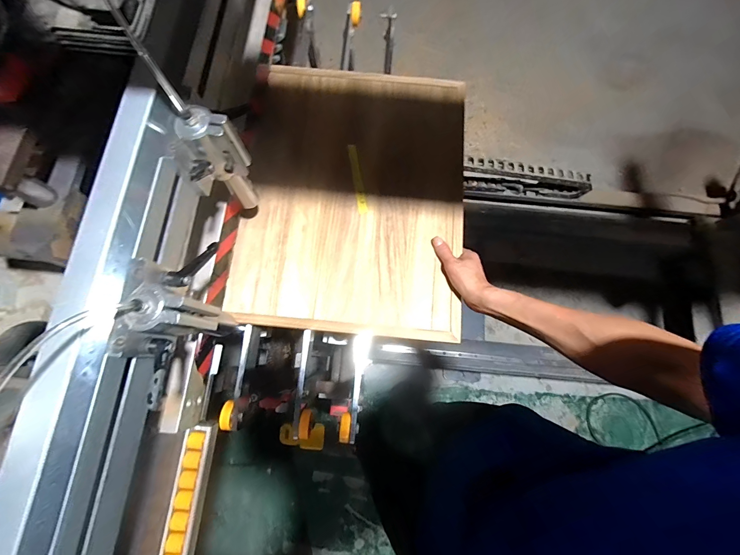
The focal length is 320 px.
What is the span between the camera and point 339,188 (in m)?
0.62

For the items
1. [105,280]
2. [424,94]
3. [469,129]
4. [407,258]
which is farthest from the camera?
[469,129]

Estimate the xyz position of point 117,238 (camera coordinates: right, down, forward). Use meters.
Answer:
(-0.263, -0.041, 0.331)

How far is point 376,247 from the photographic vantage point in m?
0.59

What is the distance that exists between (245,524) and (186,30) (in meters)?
1.60

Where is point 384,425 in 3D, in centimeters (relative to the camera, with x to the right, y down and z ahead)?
(6.4, 63.6, 136.3)

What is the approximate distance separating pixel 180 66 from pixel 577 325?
606 millimetres

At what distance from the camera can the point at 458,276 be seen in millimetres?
546

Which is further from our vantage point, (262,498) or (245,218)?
(262,498)

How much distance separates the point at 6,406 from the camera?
0.982 ft

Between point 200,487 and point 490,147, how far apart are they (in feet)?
6.31

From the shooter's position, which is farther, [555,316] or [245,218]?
[245,218]

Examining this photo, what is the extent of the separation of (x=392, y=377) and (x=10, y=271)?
122.8 centimetres

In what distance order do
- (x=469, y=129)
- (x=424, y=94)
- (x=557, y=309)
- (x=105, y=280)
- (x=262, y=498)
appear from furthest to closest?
(x=469, y=129) → (x=262, y=498) → (x=424, y=94) → (x=557, y=309) → (x=105, y=280)

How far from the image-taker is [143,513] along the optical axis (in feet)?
1.44

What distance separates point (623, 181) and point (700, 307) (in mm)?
773

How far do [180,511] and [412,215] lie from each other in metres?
0.63

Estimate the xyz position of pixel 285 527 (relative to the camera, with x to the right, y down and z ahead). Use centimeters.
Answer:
(-33.0, 97.6, 124.1)

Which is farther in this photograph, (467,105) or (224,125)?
(467,105)

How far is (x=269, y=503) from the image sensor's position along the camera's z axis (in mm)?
1238

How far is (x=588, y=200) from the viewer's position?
5.097 ft

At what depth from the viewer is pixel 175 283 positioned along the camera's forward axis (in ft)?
1.17

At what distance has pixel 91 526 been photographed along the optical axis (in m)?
0.31
